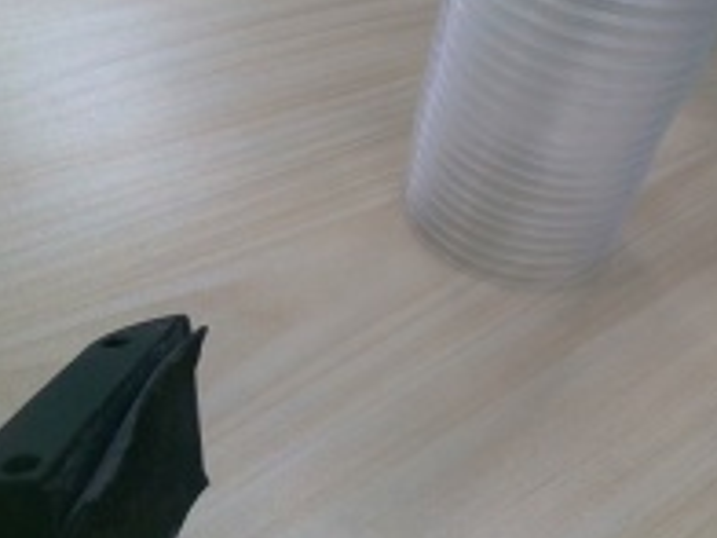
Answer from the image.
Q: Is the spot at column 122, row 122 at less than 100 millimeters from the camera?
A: no
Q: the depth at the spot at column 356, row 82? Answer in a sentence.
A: Judging by eye, the spot at column 356, row 82 is 301 millimeters from the camera.
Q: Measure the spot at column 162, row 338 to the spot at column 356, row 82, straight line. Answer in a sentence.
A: The 3D distance between the spot at column 162, row 338 and the spot at column 356, row 82 comes to 224 millimeters.
